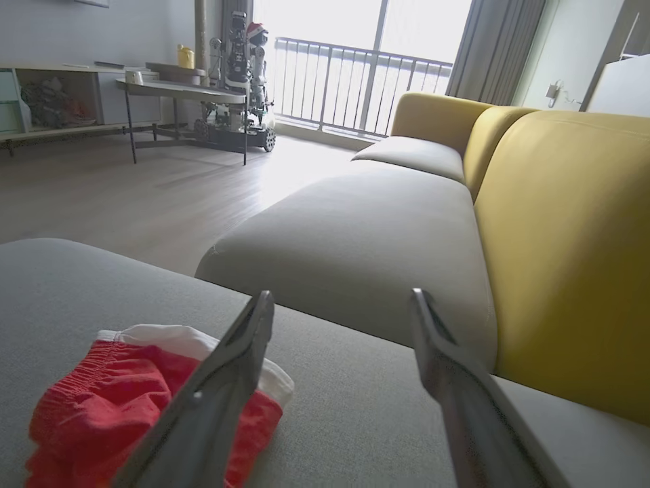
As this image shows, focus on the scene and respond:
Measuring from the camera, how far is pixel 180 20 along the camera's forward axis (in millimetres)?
2640

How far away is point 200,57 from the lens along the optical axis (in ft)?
9.042

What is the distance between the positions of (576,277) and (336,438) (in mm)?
332

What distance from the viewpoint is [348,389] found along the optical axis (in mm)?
340

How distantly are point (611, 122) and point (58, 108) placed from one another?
2542 millimetres

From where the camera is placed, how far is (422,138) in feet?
7.365

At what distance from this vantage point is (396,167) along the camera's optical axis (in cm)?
134.8

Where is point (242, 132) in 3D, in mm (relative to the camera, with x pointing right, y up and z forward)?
(-624, 848, 2552)

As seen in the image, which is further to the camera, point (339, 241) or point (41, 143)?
point (41, 143)

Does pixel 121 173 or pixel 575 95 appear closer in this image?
pixel 575 95

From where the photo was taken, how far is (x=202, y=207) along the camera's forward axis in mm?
1563

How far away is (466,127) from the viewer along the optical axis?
81.91 inches

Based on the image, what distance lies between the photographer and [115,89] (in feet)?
6.765

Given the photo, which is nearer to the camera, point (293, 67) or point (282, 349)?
point (282, 349)

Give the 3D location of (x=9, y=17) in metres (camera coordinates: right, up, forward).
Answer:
(-1.673, 1.198, 1.704)

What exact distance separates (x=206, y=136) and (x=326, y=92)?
1.295 metres

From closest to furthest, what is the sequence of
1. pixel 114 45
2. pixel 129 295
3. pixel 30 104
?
pixel 129 295 < pixel 30 104 < pixel 114 45

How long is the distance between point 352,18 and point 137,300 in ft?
10.779

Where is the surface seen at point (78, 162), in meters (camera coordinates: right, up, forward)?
(-1.404, 0.463, 1.908)

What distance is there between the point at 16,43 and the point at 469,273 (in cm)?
252.9

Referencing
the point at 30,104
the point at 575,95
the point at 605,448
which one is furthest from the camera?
the point at 30,104

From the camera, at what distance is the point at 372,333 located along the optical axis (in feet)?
1.777

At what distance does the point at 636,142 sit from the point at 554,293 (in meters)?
0.207
